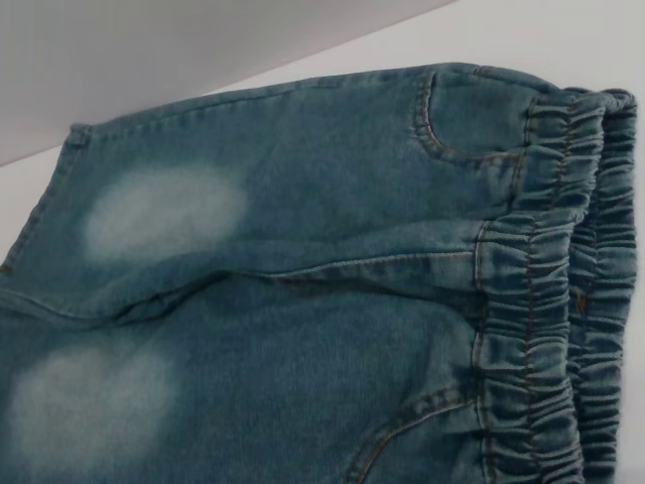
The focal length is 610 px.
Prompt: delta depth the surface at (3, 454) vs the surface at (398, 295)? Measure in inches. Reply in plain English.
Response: Seen from the camera, the surface at (3, 454) lies further off than the surface at (398, 295) by about 4 inches.

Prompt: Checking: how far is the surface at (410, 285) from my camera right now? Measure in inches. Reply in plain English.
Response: The surface at (410, 285) appears at a camera distance of 13 inches.

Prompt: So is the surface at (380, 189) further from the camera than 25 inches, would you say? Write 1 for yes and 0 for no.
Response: 0

